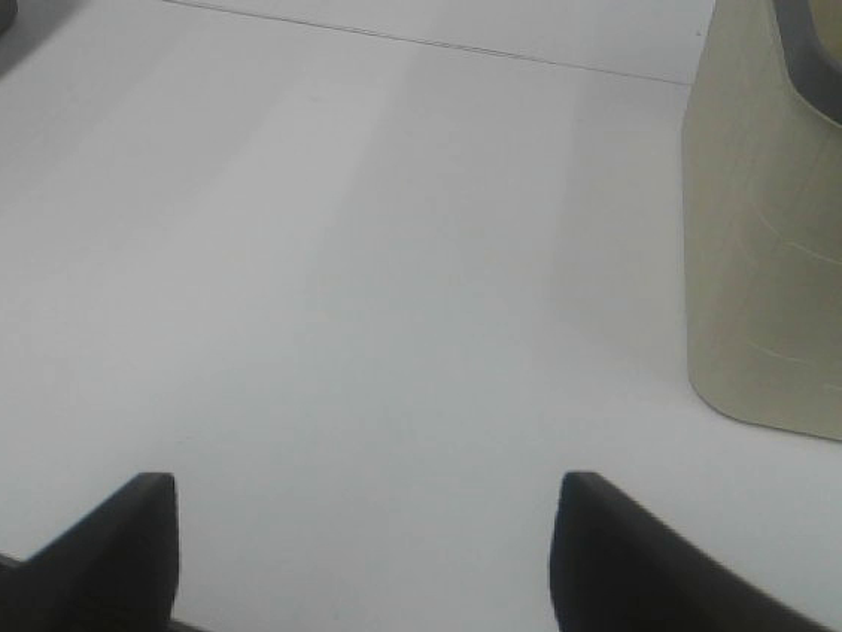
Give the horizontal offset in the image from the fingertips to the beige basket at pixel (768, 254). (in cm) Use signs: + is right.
19.1
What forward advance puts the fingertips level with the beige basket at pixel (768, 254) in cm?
23.2
